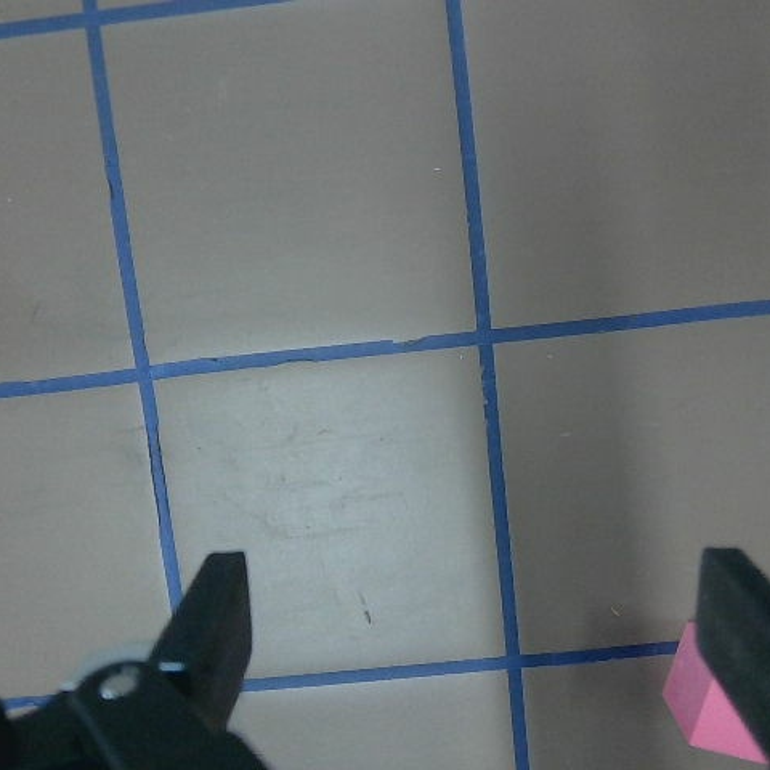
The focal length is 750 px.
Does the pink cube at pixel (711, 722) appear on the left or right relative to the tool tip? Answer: right
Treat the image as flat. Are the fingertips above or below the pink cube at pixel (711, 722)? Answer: above
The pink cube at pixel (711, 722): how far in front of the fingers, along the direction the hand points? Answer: ~28 cm
